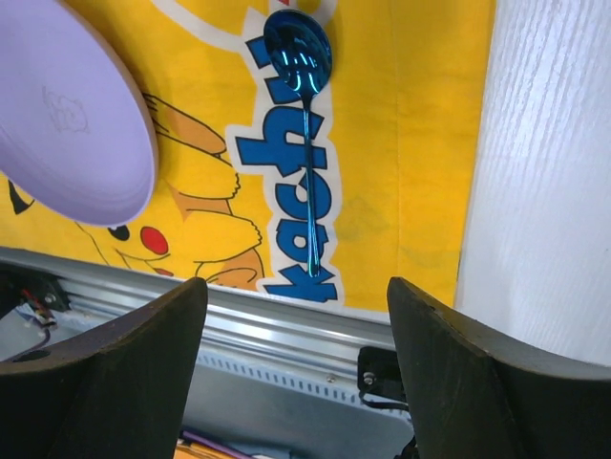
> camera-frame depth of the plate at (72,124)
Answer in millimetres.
312 millimetres
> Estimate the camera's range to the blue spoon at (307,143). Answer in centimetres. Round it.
25 centimetres
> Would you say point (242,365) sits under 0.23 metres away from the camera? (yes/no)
no
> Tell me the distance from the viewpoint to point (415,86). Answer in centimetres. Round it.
21 centimetres
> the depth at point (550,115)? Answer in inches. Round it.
8 inches
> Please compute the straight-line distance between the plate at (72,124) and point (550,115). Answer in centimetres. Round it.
35 centimetres
